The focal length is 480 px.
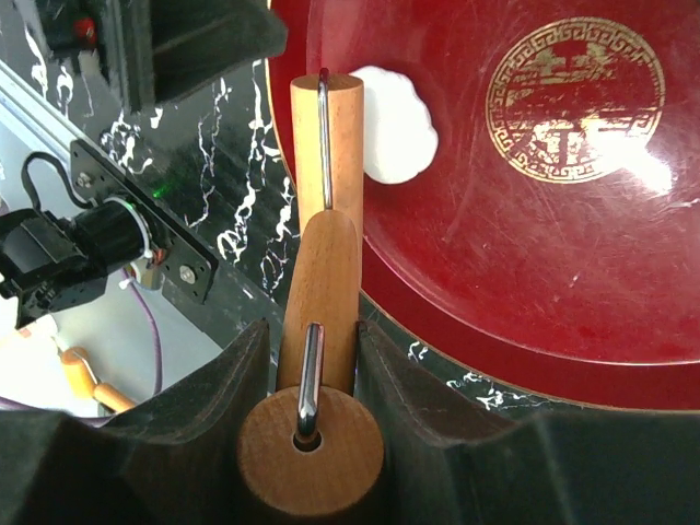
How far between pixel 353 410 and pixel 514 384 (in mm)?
221

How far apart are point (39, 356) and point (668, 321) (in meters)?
0.90

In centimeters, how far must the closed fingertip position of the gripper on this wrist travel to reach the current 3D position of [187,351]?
43.8

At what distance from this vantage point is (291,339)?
0.403 ft

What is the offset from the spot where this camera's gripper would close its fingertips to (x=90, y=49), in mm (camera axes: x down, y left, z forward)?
(-96, 77, 17)

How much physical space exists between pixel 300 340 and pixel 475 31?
171 millimetres

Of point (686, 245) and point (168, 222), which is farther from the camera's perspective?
point (168, 222)

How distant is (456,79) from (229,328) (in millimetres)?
328

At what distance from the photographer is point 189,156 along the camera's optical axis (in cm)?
37.1

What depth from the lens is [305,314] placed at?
137 mm

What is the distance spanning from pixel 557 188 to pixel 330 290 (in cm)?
14.3

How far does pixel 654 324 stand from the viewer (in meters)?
0.24

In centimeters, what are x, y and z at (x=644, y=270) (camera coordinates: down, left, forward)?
(0.4, -13.7, 23.0)

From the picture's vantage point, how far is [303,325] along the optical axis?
0.13m

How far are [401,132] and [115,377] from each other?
67.6cm

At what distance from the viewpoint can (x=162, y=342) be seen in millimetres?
568

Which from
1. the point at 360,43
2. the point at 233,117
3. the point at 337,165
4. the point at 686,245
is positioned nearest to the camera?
the point at 337,165

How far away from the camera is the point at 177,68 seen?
182 millimetres

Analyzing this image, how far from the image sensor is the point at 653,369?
0.819ft

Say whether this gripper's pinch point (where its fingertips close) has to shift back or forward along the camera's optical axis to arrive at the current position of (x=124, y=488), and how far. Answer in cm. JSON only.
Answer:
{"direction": "back", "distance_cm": 11.8}

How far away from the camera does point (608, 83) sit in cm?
20.1

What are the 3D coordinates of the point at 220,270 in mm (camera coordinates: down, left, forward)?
(8, 120, 429)

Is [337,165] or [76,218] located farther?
[76,218]

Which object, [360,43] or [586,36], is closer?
[586,36]

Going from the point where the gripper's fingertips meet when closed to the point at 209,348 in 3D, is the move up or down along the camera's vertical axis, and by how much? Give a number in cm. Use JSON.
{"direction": "down", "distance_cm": 7.5}

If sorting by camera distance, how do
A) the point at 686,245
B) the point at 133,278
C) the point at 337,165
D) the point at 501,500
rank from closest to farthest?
the point at 501,500 → the point at 337,165 → the point at 686,245 → the point at 133,278

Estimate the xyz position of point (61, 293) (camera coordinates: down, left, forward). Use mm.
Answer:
(25, 231, 363)
